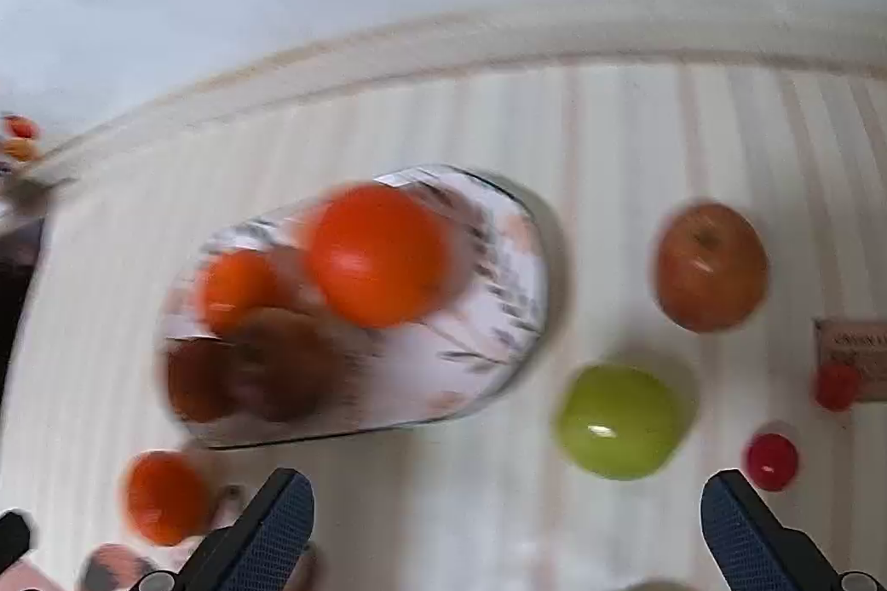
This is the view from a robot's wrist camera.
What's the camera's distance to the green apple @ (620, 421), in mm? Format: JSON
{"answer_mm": 229}

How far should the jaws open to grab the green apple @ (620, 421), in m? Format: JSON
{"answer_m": 0.059}

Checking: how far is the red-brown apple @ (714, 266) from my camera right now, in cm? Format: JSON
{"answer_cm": 22.9}

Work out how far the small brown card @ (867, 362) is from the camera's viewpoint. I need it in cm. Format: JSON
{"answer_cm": 24.9}

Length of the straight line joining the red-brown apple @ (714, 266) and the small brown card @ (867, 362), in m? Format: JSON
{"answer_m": 0.121}

